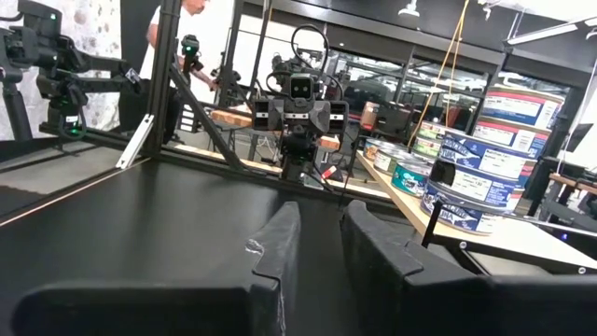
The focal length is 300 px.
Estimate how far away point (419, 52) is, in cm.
348.5
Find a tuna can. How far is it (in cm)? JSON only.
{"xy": [476, 222], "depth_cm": 31.6}
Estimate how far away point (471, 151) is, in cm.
30.5
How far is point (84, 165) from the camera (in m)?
0.624
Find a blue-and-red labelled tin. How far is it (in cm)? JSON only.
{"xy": [517, 135], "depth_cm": 37.3}
